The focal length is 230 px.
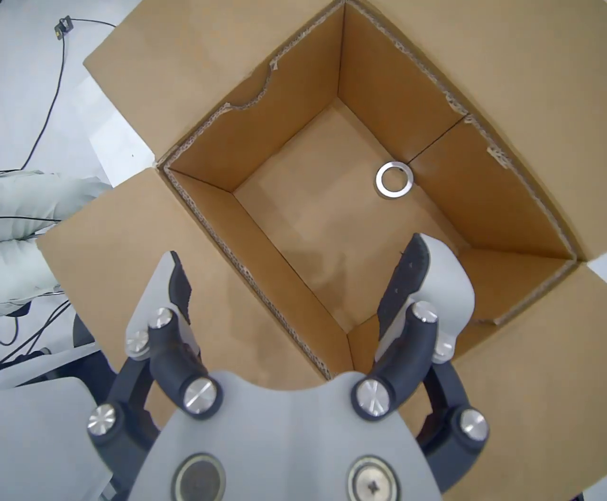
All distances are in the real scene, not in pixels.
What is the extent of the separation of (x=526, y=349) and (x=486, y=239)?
14.6 cm

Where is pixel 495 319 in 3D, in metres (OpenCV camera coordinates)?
(0.168, 0.067, 0.177)

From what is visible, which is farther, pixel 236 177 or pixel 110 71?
pixel 236 177

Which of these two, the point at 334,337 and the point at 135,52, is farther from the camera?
the point at 334,337

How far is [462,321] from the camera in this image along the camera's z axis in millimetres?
77

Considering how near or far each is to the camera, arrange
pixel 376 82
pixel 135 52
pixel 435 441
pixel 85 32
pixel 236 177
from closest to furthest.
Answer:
pixel 435 441, pixel 135 52, pixel 376 82, pixel 236 177, pixel 85 32

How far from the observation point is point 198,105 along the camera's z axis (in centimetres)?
20.1

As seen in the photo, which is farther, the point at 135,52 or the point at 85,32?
the point at 85,32

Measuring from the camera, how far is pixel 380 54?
205 mm

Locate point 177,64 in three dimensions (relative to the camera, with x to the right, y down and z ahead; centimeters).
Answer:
(-10.7, -15.7, 19.4)

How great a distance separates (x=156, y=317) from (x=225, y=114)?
0.198 meters

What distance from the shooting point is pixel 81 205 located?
57.8 cm

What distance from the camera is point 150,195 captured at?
20.1 cm

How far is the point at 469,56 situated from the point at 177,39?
0.246 metres

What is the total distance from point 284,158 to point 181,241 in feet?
0.683

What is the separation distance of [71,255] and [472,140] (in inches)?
14.26

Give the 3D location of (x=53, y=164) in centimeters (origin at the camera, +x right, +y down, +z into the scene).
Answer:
(-123.9, -38.1, 106.5)

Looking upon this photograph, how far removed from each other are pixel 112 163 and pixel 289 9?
1.305ft

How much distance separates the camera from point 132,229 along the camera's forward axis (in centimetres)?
19.5

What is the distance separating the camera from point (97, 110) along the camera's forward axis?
399mm

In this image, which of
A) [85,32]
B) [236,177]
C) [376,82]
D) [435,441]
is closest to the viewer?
[435,441]

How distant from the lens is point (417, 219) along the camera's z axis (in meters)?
0.320

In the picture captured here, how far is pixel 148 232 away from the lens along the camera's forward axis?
198 mm
